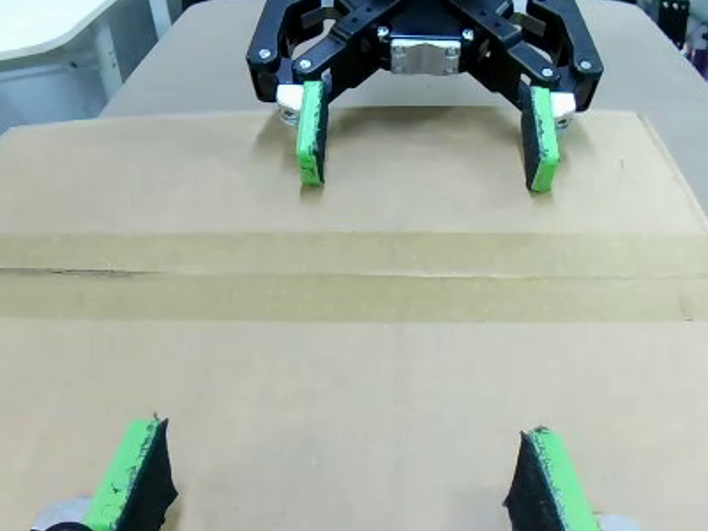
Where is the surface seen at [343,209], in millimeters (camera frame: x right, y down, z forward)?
(-4, -22, 247)

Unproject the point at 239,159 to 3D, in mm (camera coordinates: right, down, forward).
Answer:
(-51, -47, 280)

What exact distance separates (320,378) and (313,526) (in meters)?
0.046

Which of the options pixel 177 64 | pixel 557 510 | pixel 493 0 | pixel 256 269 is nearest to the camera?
pixel 557 510

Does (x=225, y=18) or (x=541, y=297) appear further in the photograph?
(x=225, y=18)

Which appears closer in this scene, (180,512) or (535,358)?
(180,512)

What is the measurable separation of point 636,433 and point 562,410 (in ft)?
0.070

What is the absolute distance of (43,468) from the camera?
154mm

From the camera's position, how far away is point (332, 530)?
14.1 cm

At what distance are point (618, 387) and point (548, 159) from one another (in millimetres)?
104

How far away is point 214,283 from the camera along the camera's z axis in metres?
0.217

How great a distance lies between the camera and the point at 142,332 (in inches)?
7.77

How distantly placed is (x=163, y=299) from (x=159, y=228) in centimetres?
4.3

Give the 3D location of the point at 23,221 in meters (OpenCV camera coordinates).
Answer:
(-0.138, -0.019, 0.245)

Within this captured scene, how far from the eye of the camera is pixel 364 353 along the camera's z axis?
18.3 centimetres

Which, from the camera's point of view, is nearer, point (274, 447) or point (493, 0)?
point (274, 447)

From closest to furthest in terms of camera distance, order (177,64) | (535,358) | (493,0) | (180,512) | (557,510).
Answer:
(557,510) → (180,512) → (535,358) → (493,0) → (177,64)

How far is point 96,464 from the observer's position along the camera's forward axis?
0.155m

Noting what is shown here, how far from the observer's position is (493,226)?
0.765ft

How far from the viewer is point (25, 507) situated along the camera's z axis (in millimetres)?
144

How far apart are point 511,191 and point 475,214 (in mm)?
22

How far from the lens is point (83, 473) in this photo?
0.153 meters

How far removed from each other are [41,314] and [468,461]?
14.8 centimetres
